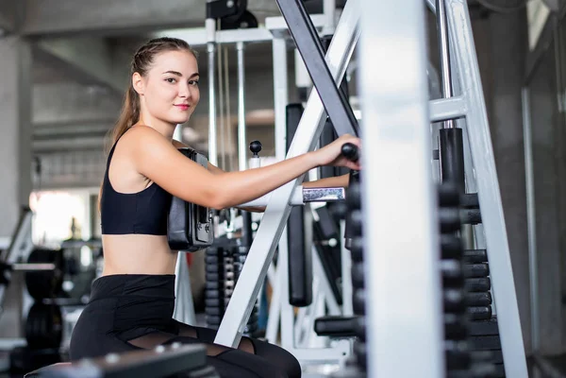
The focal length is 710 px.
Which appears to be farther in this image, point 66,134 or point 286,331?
point 66,134

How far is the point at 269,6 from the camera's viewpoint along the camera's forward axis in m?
4.69

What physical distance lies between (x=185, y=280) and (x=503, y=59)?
416cm

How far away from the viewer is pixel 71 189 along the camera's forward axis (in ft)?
48.0

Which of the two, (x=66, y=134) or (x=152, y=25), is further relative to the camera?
(x=66, y=134)

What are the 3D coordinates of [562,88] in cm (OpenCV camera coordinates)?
(155, -56, 392)

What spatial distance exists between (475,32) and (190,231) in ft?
16.8

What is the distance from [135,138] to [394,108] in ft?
2.52

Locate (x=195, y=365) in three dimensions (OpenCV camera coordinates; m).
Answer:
(-0.13, 0.26, 1.03)

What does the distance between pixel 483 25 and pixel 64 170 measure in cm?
1058

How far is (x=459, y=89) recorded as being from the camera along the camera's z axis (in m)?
1.55

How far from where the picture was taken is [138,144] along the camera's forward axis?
4.88 feet

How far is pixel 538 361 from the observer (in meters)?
4.67

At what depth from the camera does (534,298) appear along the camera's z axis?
5070mm

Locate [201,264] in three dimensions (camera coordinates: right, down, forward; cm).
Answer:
(-130, 119, 1125)

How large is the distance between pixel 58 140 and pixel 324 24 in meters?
11.2

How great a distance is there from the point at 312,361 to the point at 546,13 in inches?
104

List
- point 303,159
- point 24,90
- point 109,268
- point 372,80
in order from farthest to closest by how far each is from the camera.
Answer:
point 24,90 → point 109,268 → point 303,159 → point 372,80

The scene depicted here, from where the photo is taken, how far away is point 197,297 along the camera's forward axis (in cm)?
928

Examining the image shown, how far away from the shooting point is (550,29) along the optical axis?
423 cm

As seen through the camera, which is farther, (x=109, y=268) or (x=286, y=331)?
(x=286, y=331)

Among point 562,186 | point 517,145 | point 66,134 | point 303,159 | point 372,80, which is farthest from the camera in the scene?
point 66,134

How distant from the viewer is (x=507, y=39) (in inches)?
227
